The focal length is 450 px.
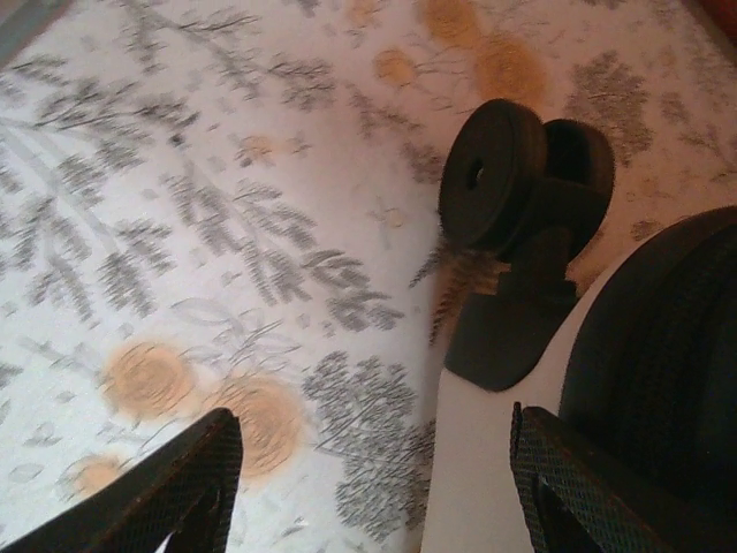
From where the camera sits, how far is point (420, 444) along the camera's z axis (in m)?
0.20

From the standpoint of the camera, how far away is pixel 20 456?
6.05 inches

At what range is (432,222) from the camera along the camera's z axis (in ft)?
0.65

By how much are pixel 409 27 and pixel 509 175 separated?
0.10m

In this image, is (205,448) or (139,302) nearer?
(205,448)

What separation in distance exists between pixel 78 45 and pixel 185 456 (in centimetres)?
16.3

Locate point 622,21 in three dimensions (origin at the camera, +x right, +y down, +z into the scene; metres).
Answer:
(0.133, -0.134, 0.234)

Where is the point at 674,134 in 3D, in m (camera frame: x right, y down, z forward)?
(0.166, -0.077, 0.242)

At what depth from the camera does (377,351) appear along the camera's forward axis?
191 mm

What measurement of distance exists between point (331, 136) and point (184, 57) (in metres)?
0.06

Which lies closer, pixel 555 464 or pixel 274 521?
pixel 555 464

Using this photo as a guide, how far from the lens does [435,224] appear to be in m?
0.20

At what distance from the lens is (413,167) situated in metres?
0.20

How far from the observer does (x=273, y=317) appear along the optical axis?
17.9 centimetres

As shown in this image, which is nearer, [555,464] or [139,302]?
[555,464]

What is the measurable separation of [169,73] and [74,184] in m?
0.06

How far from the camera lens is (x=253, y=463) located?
176mm

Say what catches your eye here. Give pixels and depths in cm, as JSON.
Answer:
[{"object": "black wheel", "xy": [495, 173], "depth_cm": 14.4}]
